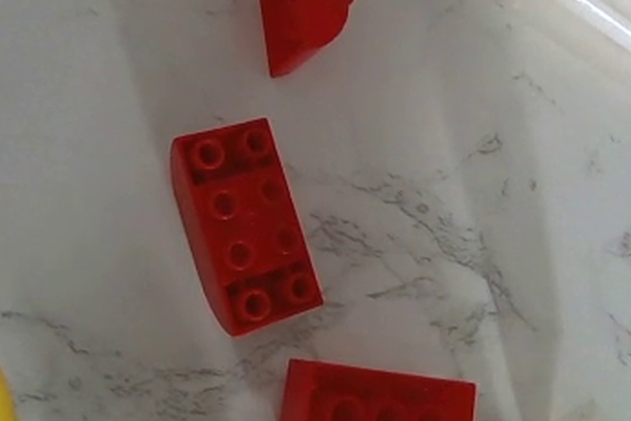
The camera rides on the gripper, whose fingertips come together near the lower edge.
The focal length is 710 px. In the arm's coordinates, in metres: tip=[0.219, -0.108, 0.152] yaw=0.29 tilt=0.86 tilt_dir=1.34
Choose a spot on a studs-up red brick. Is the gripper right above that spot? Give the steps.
Studs-up red brick: at (251, 256)
Going straight down, the gripper lands at: (137, 354)
Error right in the image ≈ 0.027 m
Error up in the image ≈ 0.030 m
Image right, in the arm's axes = (cos(yaw), sin(yaw)) = (cos(0.29), sin(0.29)) = (0.958, 0.286)
Image up, in the arm's axes = (-sin(yaw), cos(yaw)) = (-0.286, 0.958)
Move = error right × image right + error up × image up = 0.027 × (0.958, 0.286) + 0.030 × (-0.286, 0.958) = (0.017, 0.036) m
Goal = tip + move = (0.219, -0.108) + (0.017, 0.036) = (0.236, -0.072) m
Length of the move = √(0.017² + 0.036²) = 0.040 m
Lined up (within 0.02 m)? 0.040 ≥ 0.02, so no
